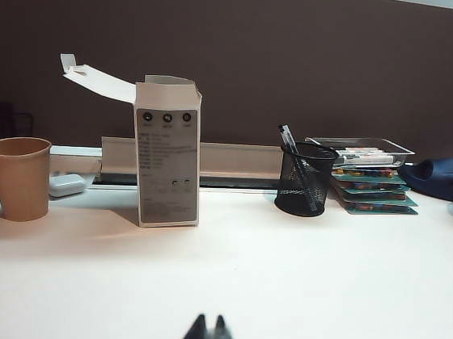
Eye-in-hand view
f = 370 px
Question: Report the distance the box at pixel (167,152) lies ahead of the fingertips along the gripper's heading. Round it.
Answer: 35 cm.

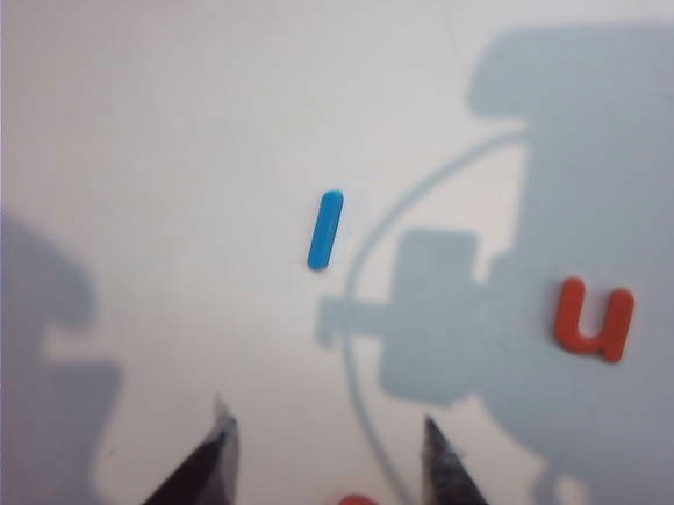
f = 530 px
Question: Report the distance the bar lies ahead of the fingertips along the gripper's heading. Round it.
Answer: 11 cm.

